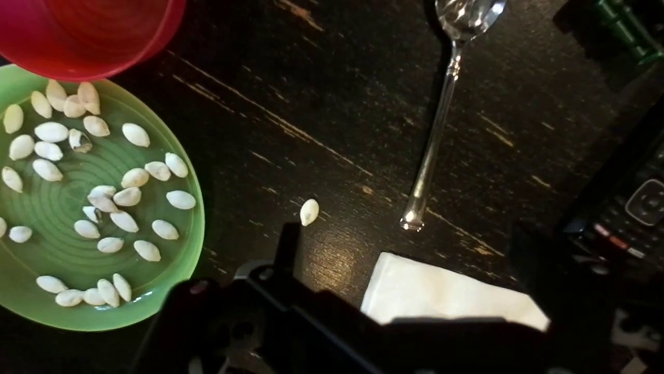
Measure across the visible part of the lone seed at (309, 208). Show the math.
Actual span ≈ 1.8 cm
Edge pixels: (309, 199), (309, 224)
Apparent span = 224 - 199 = 25 px
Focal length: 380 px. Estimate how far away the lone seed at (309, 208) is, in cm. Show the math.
Distance from the camera = focal length · actual span / apparent span = 380 · 1.8 / 25 = 27.4 cm
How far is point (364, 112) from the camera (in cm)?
25.3
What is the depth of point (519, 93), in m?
0.248
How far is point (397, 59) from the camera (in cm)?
24.4
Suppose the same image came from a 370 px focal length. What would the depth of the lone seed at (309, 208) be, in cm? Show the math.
Distance from the camera = focal length · actual span / apparent span = 370 · 1.8 / 25 = 26.6 cm
